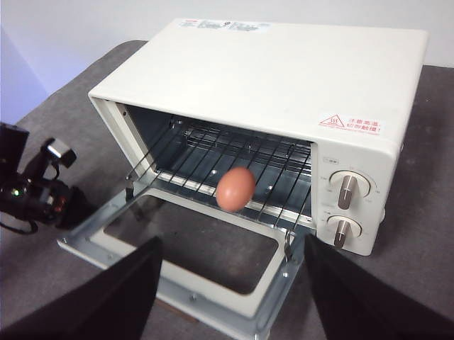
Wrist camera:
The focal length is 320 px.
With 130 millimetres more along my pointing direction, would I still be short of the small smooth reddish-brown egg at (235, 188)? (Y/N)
Y.
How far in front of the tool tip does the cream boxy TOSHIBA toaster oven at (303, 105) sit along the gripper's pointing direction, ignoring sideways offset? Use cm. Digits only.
20.7
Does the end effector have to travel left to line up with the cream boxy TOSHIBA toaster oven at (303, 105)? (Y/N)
N.
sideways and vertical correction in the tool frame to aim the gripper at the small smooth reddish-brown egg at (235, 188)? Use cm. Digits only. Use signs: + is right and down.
(0.3, 8.6)
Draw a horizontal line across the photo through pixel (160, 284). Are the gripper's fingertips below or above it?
Above.
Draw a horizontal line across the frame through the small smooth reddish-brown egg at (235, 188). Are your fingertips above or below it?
Below.
